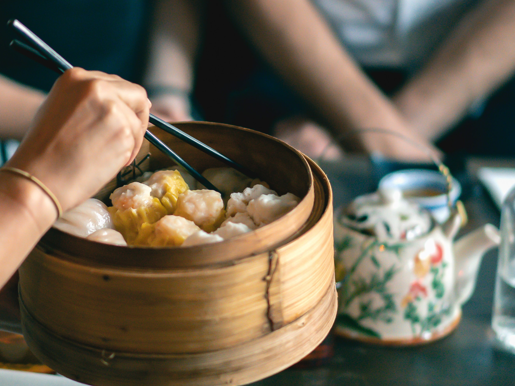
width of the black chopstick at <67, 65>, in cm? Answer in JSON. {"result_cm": 0.6}
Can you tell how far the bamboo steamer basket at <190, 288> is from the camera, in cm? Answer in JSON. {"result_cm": 41.6}
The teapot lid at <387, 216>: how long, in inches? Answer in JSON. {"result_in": 3.4}
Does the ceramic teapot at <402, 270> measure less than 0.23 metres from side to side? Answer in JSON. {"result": true}
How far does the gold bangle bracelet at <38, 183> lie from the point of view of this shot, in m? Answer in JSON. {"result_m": 0.425}
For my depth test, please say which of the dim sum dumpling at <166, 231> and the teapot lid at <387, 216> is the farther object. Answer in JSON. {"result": "teapot lid"}
